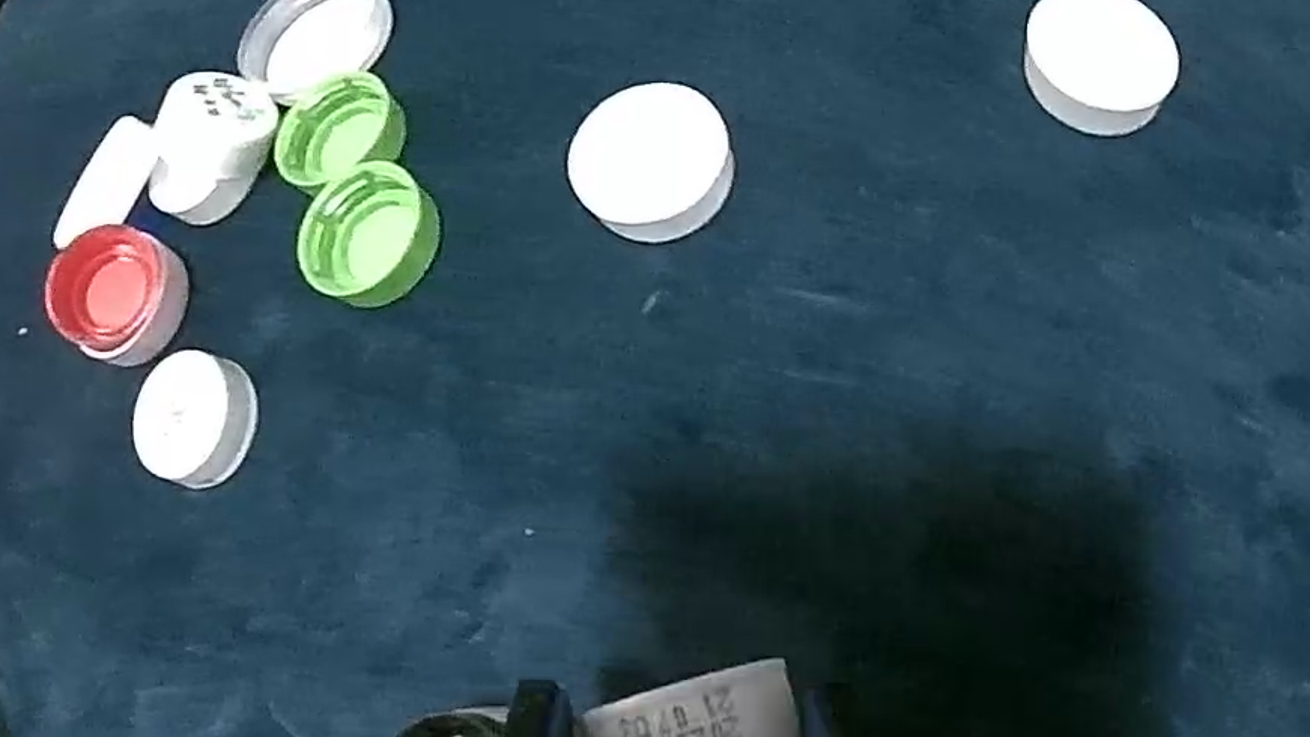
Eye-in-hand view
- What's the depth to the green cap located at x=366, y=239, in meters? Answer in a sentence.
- The camera sees the green cap located at x=366, y=239 at a depth of 0.190 m.
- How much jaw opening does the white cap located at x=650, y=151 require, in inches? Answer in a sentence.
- To grasp the white cap located at x=650, y=151, the gripper must open about 1.3 in.
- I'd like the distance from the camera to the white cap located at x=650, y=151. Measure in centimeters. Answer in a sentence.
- The range from the camera to the white cap located at x=650, y=151 is 17.5 cm.
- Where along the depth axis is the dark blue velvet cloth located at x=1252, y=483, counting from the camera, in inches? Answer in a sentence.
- Seen from the camera, the dark blue velvet cloth located at x=1252, y=483 lies at a depth of 5.8 in.
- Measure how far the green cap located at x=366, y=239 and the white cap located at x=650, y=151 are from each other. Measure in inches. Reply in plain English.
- Straight-line distance, the green cap located at x=366, y=239 to the white cap located at x=650, y=151: 2.6 in.
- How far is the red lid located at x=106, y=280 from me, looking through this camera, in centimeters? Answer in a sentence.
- Along the camera's viewing axis, the red lid located at x=106, y=280 is 19.5 cm out.
